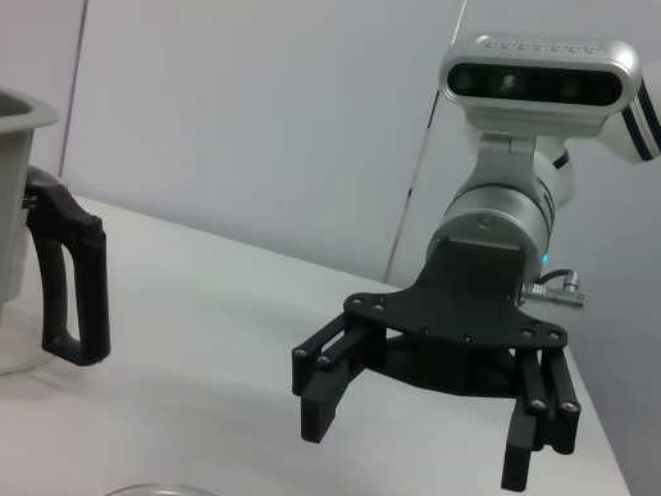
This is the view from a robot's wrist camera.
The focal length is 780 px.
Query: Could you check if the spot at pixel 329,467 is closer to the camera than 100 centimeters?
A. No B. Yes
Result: B.
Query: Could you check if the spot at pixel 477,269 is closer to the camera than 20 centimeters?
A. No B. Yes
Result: A.
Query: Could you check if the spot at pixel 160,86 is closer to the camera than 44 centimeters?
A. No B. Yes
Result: A.
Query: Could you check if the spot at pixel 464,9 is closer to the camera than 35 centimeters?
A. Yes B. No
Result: B.
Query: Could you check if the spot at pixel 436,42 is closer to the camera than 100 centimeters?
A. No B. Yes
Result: B.
